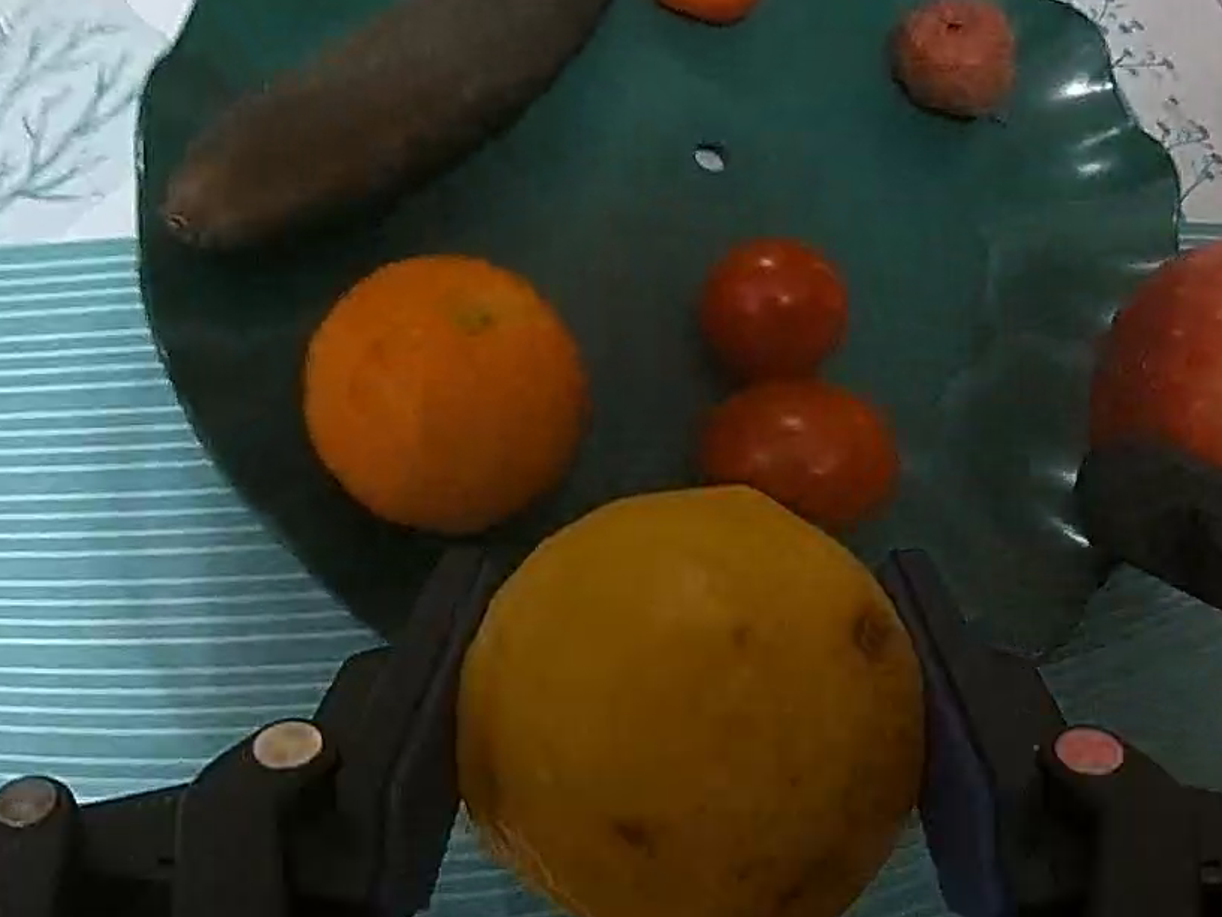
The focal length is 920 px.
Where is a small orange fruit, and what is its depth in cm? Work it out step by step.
Position in the image: (443, 376)
Edge pixels: (362, 280), (523, 506)
Apparent size = sqrt((523 - 362)^2 + (506 - 280)^2) = 277 px
Physical size: about 4.3 cm
Distance from the camera = focal length * physical size / apparent size = 920 * 4.3 / 277 = 14.3 cm
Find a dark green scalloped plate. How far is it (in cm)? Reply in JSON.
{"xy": [983, 249], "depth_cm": 21.6}
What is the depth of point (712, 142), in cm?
20.5
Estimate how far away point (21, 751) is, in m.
0.124
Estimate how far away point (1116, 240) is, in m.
0.213
